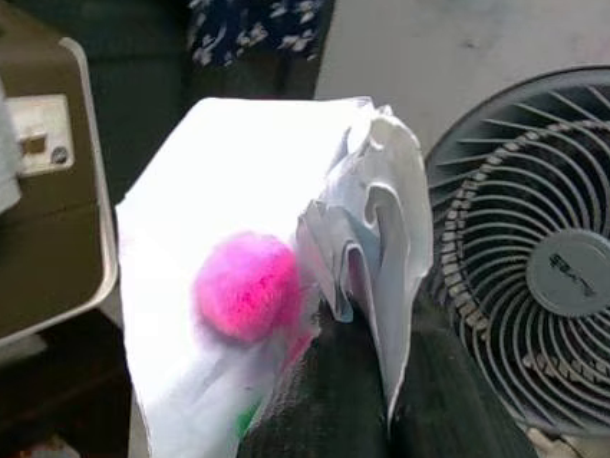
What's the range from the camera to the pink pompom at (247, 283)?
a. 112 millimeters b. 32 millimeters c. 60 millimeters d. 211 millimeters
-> a.
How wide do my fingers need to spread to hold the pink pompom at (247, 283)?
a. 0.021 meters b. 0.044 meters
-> a.
